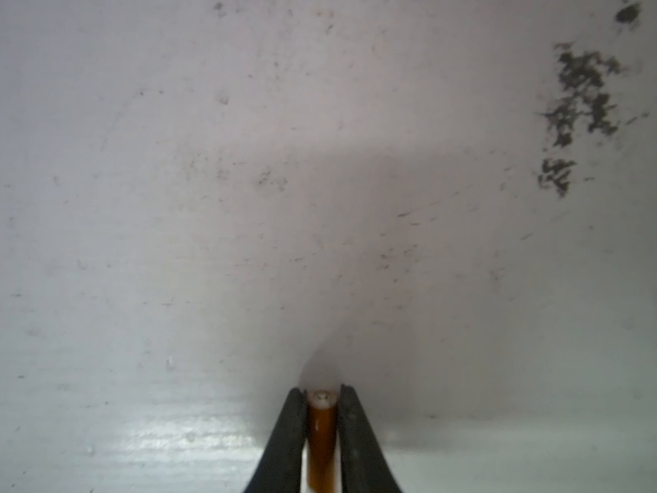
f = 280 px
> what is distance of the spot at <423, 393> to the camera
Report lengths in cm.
10.0
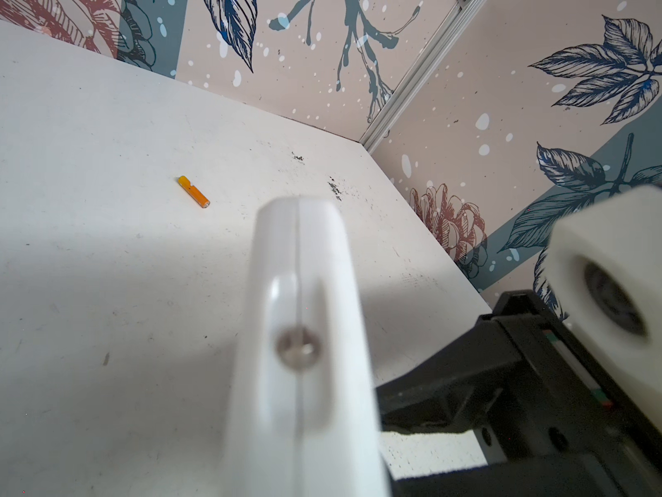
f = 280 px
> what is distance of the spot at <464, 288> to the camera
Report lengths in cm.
62.5
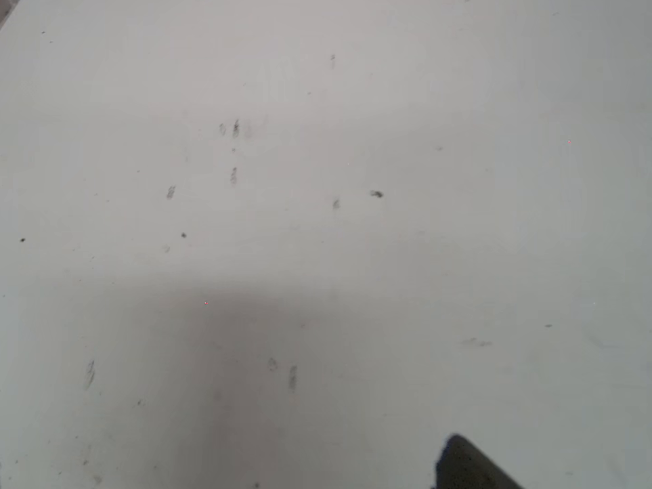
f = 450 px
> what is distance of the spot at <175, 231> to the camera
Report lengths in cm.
25.3
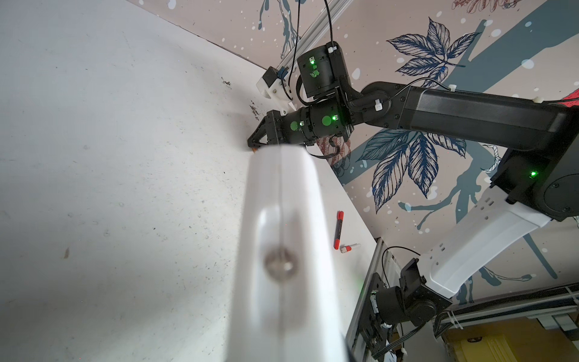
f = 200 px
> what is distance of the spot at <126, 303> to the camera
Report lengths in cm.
18.2
